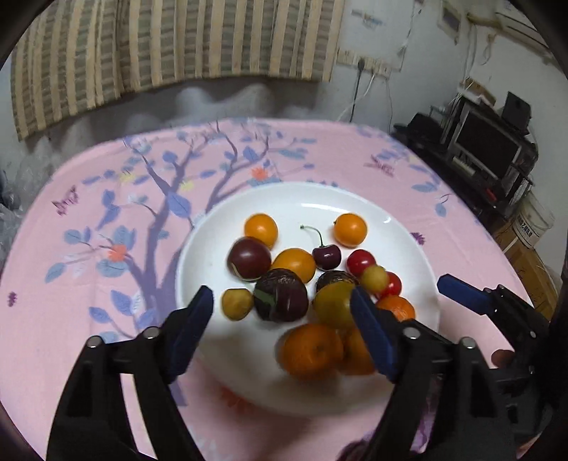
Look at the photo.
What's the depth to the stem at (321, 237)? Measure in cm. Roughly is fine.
The stem at (321, 237) sits about 25 cm away.

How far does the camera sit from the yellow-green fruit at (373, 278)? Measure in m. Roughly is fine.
The yellow-green fruit at (373, 278) sits about 0.17 m away.

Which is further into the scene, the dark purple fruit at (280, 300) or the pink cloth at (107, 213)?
The pink cloth lies farther out.

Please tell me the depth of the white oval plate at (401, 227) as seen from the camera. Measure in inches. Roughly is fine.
Maybe 10 in.

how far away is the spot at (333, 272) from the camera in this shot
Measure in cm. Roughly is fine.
Looks like 19 cm.

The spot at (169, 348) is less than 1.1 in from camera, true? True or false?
False

